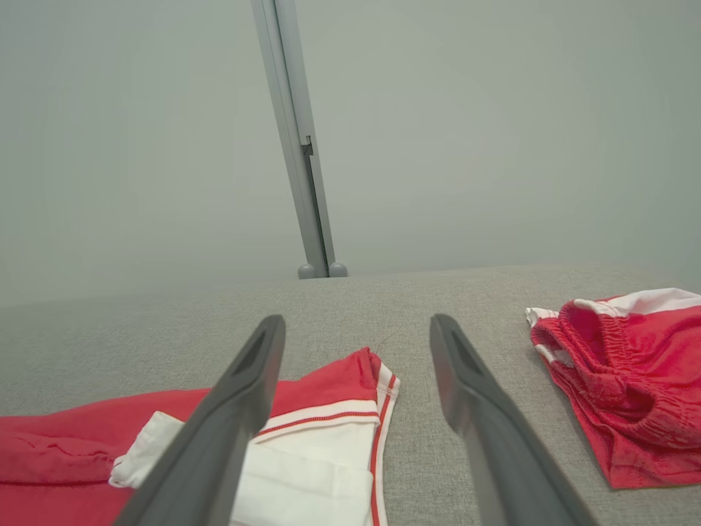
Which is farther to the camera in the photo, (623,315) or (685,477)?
(623,315)

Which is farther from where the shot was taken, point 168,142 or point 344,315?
point 168,142

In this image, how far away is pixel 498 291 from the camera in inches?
15.35

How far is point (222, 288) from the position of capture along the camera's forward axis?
1.565ft

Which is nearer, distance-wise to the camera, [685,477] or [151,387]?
[685,477]

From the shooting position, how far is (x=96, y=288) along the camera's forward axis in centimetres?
91.0

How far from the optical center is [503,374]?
27.3cm

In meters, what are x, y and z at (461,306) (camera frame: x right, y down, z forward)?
(0.114, 0.044, 0.370)

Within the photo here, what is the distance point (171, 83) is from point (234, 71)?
127 millimetres

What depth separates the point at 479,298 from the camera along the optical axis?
1.251 ft

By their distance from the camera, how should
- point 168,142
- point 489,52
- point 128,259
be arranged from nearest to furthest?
point 489,52 < point 168,142 < point 128,259

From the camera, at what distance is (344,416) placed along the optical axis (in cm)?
23.2

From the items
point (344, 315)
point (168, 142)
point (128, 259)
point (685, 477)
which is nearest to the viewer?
point (685, 477)

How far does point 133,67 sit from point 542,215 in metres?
0.83

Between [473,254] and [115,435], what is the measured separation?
685 millimetres

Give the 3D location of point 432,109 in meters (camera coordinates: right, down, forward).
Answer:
(0.144, -0.274, 0.660)

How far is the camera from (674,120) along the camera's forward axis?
24.32 inches

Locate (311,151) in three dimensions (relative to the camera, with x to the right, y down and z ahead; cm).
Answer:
(-8.0, -22.0, 72.3)

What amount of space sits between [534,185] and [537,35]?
0.802 feet

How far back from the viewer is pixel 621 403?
0.21 metres

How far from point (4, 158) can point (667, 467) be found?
117.6cm

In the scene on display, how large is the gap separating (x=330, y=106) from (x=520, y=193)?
39.5cm

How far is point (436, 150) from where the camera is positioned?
687 mm
